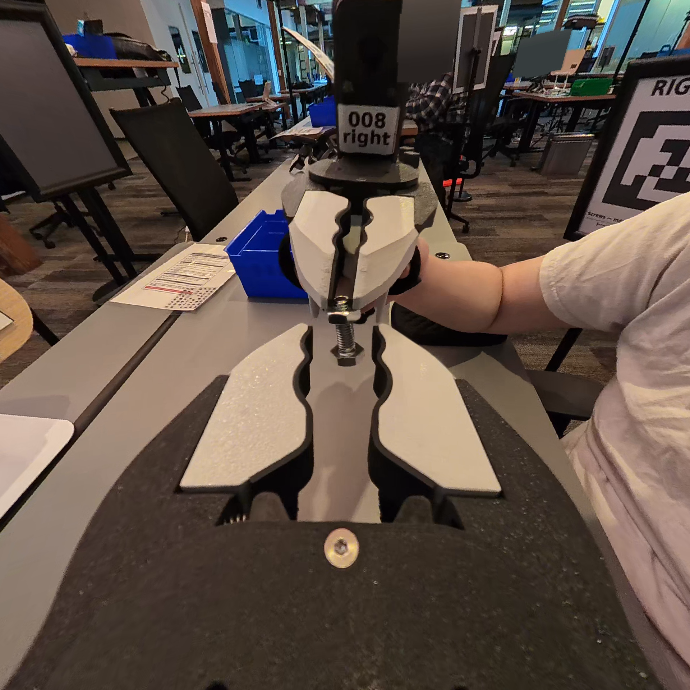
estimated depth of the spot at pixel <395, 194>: 18.0 centimetres.
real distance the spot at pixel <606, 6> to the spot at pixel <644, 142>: 713.4 centimetres.
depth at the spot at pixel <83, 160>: 70.3 centimetres.
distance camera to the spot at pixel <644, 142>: 52.1 centimetres.
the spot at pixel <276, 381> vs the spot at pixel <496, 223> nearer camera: The spot at pixel <276, 381>.
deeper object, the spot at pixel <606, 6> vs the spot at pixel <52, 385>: The spot at pixel <606, 6>.
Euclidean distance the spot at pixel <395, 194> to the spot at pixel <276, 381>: 14.8 centimetres.
